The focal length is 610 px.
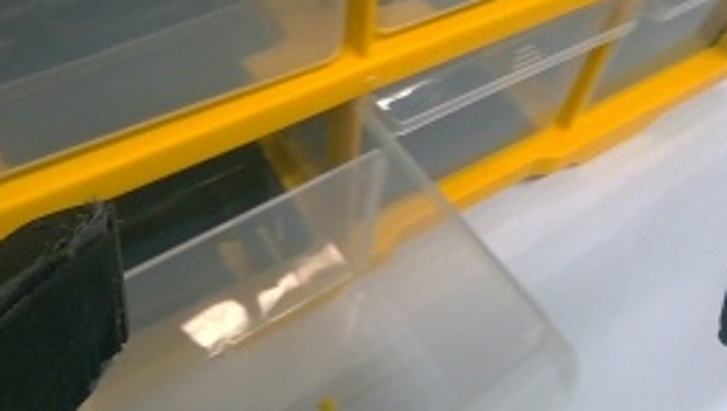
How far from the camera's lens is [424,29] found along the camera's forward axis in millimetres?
175

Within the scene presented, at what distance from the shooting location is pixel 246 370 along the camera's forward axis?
0.776 feet

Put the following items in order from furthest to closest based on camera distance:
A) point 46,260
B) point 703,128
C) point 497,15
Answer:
point 703,128 → point 497,15 → point 46,260

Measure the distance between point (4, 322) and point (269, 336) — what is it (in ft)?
0.614

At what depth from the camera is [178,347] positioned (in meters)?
0.201

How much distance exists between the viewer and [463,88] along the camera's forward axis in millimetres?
192

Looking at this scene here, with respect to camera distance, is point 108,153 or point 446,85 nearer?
point 108,153

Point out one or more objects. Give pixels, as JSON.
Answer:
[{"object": "clear drawer", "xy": [336, 353]}]

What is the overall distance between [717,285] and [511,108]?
0.414ft

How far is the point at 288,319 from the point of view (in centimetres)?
25.0

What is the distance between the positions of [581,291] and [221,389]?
0.156 meters

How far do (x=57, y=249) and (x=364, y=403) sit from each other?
0.582ft

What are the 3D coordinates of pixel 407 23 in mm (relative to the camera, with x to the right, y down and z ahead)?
(12, -51, 169)

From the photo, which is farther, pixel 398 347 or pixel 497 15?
pixel 398 347

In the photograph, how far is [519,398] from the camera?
0.135 metres

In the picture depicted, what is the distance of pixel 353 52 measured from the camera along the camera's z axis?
16.3 centimetres

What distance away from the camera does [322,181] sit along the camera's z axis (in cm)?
16.6

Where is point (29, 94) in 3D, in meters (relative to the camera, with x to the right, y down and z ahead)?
(-0.067, -0.022, 0.123)
